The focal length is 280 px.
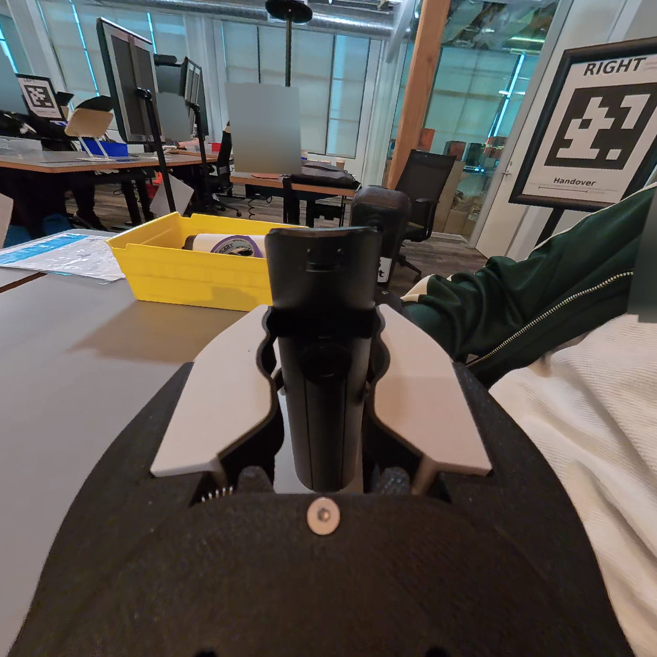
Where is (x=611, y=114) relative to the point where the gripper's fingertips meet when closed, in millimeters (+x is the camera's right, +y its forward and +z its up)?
(617, 455, 456)

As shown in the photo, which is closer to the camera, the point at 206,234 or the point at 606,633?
the point at 606,633

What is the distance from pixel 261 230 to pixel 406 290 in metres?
1.954

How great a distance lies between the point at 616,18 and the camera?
198.6cm

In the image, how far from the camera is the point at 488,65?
447.5 centimetres

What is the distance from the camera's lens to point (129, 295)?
0.479 metres

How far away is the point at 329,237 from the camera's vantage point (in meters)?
0.097

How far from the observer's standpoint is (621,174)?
618mm

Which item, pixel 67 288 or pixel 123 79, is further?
pixel 123 79

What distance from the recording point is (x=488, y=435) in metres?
0.068

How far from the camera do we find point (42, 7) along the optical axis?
15.745 ft

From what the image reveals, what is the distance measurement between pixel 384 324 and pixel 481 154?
5292 millimetres

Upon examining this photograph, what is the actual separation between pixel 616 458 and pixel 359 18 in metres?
6.680

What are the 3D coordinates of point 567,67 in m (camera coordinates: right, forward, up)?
(0.535, 0.616, 0.583)

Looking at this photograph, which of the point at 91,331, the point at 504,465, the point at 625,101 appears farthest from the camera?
the point at 625,101

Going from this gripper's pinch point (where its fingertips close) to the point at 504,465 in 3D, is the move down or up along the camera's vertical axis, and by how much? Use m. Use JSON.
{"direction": "down", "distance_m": 0.040}

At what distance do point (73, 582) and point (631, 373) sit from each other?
0.303 m

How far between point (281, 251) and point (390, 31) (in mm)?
6744

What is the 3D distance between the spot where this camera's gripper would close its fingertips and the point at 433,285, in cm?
28.7

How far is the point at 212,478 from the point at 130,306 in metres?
0.496

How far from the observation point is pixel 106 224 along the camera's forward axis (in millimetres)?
3072

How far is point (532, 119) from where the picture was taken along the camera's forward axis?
2832 mm

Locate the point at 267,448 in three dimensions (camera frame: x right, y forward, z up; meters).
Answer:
(-0.016, 0.072, -0.031)

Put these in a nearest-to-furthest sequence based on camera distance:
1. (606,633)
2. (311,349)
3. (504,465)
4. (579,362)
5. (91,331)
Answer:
(606,633) → (504,465) → (311,349) → (579,362) → (91,331)

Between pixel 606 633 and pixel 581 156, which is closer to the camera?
pixel 606 633

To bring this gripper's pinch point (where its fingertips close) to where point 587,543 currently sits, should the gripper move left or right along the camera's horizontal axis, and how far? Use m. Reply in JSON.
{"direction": "right", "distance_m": 0.048}

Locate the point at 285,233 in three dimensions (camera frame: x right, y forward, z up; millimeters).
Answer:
(-15, 99, 34)
